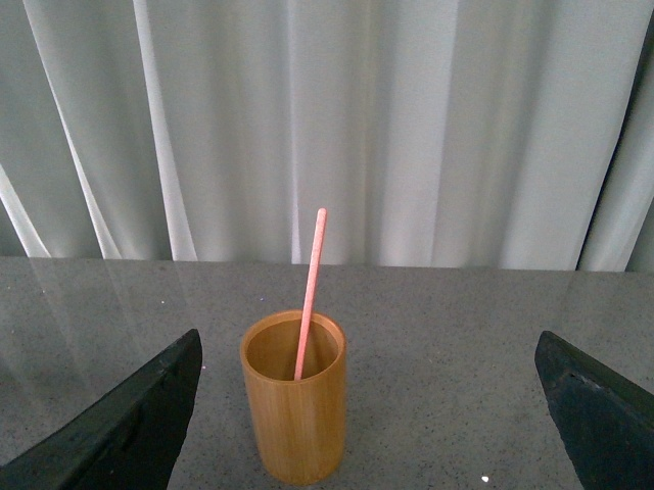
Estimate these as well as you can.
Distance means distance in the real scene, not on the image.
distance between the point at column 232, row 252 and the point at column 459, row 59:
440 mm
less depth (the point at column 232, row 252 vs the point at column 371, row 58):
the point at column 371, row 58
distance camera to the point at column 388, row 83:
522 mm
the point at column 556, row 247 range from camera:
620 mm
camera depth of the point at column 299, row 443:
315 mm
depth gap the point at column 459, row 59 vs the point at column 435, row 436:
99 mm
